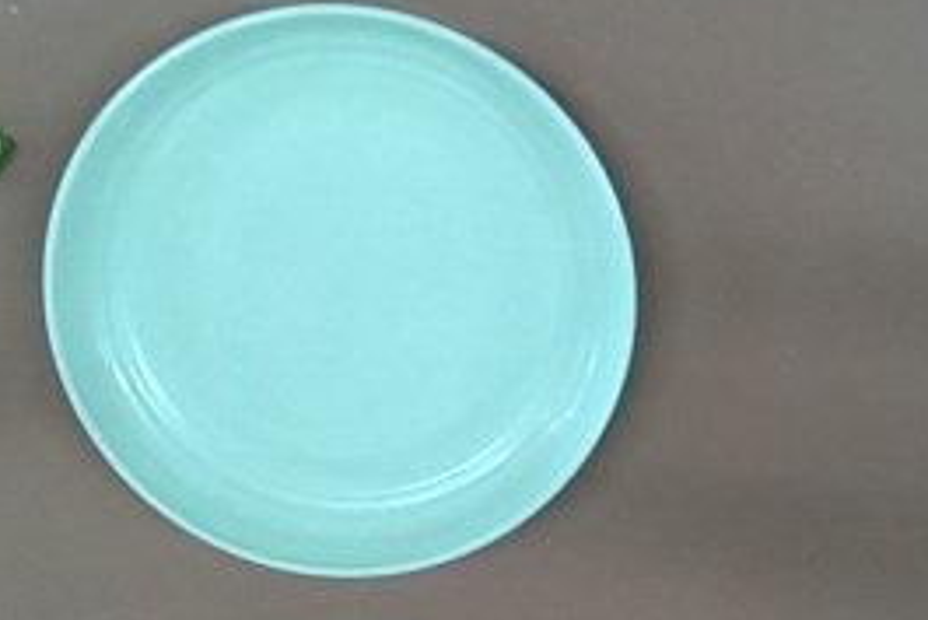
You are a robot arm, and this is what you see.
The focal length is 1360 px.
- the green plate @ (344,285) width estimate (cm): 19.8
